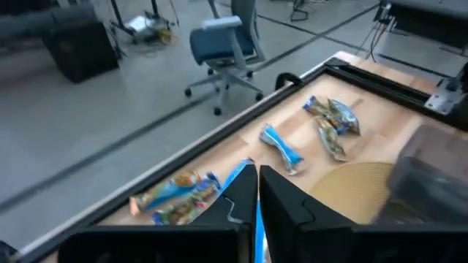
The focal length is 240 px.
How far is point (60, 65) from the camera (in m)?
2.31
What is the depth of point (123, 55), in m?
2.70
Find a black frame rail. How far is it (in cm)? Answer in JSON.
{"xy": [408, 97], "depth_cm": 63.4}
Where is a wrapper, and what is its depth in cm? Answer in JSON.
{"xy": [270, 138], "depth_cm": 51.8}
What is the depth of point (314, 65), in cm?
243.3
